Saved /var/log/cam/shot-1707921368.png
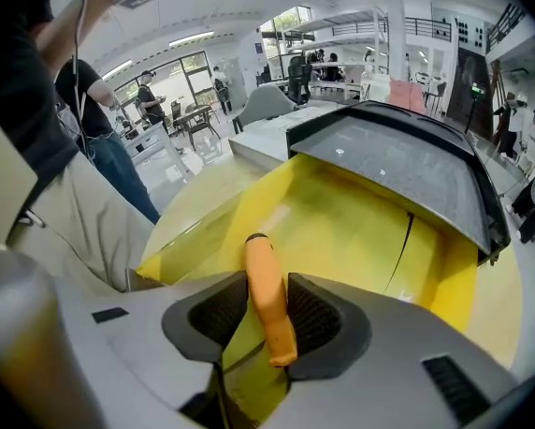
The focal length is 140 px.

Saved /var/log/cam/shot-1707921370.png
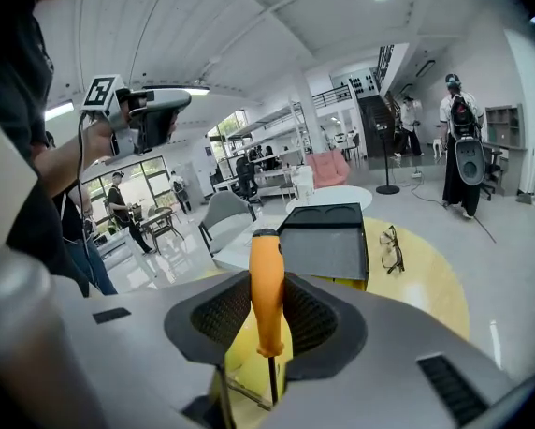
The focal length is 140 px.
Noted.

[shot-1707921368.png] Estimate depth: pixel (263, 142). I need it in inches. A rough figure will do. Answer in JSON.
{"estimate_in": 9}

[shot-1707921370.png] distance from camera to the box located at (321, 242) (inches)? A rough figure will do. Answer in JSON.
{"estimate_in": 11}

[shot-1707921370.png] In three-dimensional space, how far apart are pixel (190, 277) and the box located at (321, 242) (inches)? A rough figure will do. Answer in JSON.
{"estimate_in": 84}

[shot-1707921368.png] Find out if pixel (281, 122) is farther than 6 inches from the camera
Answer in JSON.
{"estimate": true}

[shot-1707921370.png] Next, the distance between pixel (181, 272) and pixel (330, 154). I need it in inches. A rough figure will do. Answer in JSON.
{"estimate_in": 124}

